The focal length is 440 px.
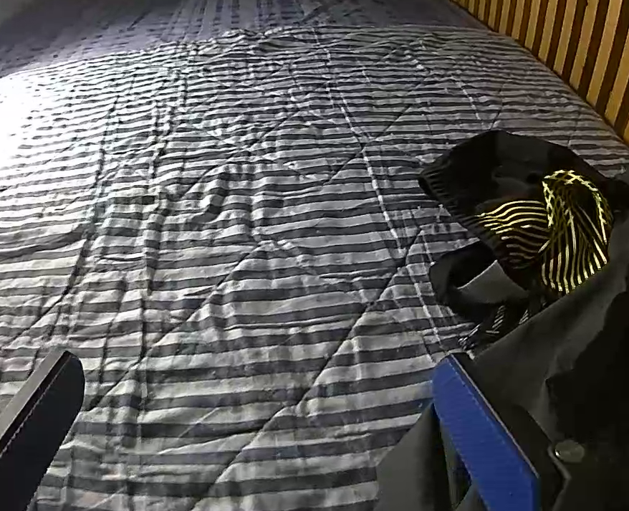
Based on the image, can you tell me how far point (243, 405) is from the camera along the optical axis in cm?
27.5

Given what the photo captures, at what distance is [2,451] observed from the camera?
0.066 m

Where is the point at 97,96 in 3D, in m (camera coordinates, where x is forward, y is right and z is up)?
(0.558, -0.311, 0.230)

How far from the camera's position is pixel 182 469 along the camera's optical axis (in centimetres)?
24.1

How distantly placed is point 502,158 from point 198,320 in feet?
1.082

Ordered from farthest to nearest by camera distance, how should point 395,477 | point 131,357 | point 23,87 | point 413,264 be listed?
point 23,87
point 413,264
point 131,357
point 395,477

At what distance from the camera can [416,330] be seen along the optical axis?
12.48 inches

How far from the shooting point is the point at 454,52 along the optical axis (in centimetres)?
66.1

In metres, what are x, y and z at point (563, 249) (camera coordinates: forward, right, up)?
(0.325, 0.207, 0.002)

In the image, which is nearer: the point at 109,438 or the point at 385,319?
the point at 109,438

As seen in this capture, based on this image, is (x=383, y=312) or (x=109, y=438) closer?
(x=109, y=438)

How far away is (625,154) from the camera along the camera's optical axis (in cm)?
47.3

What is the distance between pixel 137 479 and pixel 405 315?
0.218 meters

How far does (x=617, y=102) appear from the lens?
1.762 ft

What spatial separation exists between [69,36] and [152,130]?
1.820ft

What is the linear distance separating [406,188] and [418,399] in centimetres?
21.2

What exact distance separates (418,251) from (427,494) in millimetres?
205

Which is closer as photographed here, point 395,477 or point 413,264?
point 395,477

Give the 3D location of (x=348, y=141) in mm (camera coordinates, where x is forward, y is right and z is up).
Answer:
(470, 38, 123)

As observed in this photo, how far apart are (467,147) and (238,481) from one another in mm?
354

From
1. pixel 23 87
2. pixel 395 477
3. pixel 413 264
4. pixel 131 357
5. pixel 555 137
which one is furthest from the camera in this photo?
pixel 23 87

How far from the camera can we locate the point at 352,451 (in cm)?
25.7

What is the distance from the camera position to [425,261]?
1.180 ft
